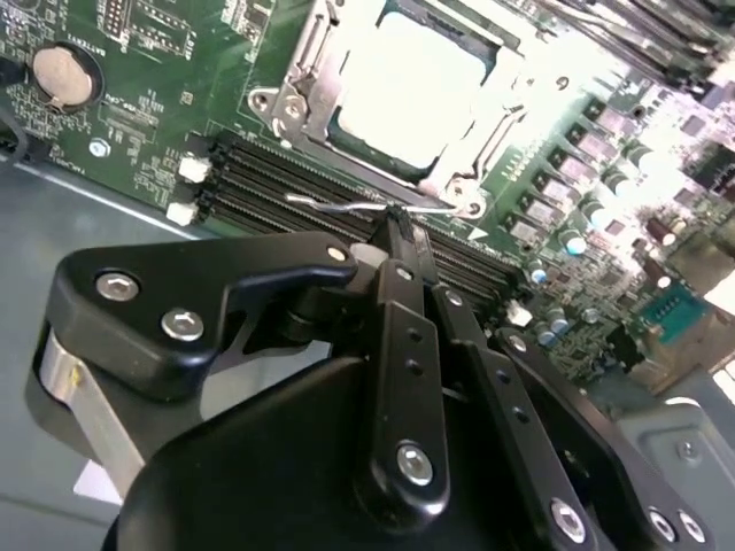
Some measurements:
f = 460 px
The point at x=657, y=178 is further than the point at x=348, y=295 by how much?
2.7 inches
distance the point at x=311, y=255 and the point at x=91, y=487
3.1 inches
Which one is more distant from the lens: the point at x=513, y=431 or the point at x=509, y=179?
the point at x=509, y=179
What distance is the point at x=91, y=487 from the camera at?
4.3 inches
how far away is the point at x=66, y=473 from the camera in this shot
4.3 inches
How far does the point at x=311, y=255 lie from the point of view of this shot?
4.3 inches
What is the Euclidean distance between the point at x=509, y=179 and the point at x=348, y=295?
4.1 inches
